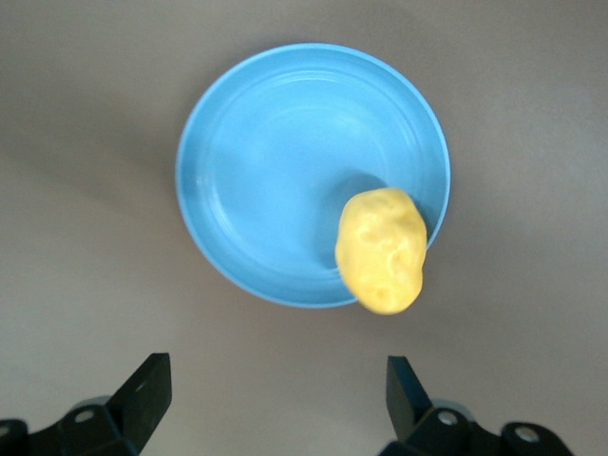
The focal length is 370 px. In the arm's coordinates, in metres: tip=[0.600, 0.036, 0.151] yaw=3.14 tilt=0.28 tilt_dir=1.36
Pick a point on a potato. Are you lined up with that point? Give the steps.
Potato: at (383, 248)
Spot straight below the gripper: (301, 232)
Error right in the image ≈ 0.058 m
Error up in the image ≈ 0.011 m (measured parallel to the ground, though from here the point appears below the landing spot)
Image right, in the arm's axes = (cos(yaw), sin(yaw)) = (cos(3.14), sin(3.14)) = (-1.000, 0.002)
Image up, in the arm's axes = (-sin(yaw), cos(yaw)) = (-0.002, -1.000)
Move = error right × image right + error up × image up = 0.058 × (-1.000, 0.002) + 0.011 × (-0.002, -1.000) = (-0.058, -0.011) m
Goal = tip + move = (0.600, 0.036) + (-0.058, -0.011) = (0.542, 0.025) m
Length of the move = √((-0.058)² + (-0.011)²) = 0.059 m
Lined up (within 0.02 m)? 0.059 ≥ 0.02, so no
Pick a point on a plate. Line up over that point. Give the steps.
Plate: at (285, 170)
Spot straight below the gripper: (301, 232)
Error right in the image ≈ -0.012 m
Error up in the image ≈ 0.052 m
Image right, in the arm's axes = (cos(yaw), sin(yaw)) = (cos(3.14), sin(3.14)) = (-1.000, 0.002)
Image up, in the arm's axes = (-sin(yaw), cos(yaw)) = (-0.002, -1.000)
Move = error right × image right + error up × image up = -0.012 × (-1.000, 0.002) + 0.052 × (-0.002, -1.000) = (0.012, -0.052) m
Goal = tip + move = (0.600, 0.036) + (0.012, -0.052) = (0.612, -0.016) m
Length of the move = √(0.012² + (-0.052)²) = 0.053 m
Lined up before the move (within 0.02 m)? 0.053 ≥ 0.02, so no
